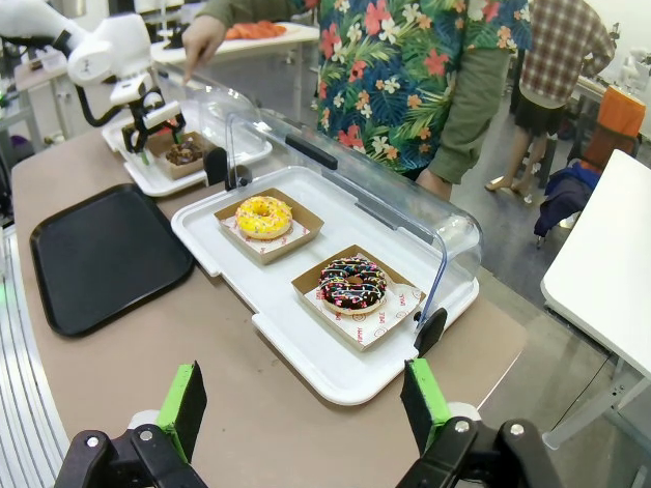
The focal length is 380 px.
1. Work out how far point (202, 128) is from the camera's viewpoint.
0.796 m
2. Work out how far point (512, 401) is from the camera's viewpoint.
1.157 m
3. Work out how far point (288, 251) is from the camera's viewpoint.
0.591 m
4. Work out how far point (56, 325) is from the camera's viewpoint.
0.462 m
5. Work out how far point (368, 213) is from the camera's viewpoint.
0.664 m
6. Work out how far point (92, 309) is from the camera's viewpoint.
0.494 m
